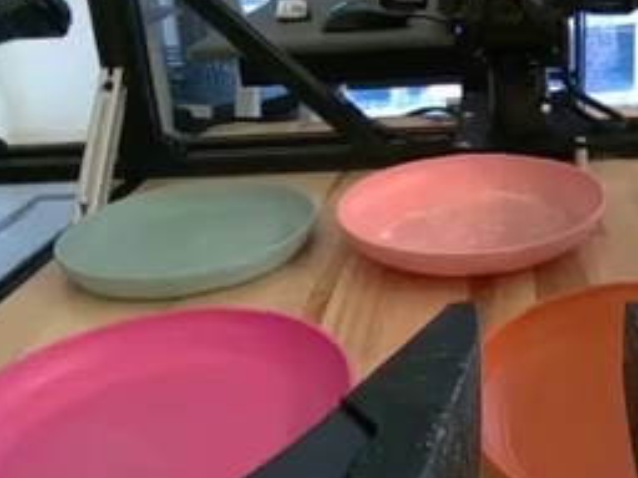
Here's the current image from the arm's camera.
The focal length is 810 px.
Measured from the camera, the point at [377, 342] is 18.7in away.
From the viewpoint of this photo, the point at [484, 314] is 19.0in away.
The point at [472, 290] appears at a camera distance of 20.3in.
In camera coordinates, the point at [1, 446] has a depth of 16.5in.
The point at [1, 446] and the point at [484, 314] sit about 10.2in from each other.
From where the picture was taken, the point at [125, 436] is about 16.7in away.
Looking at the point at [464, 317] and the point at [507, 334], the one further back is the point at [507, 334].
From the point at [507, 334] to the point at [125, 436] it is 7.6in.
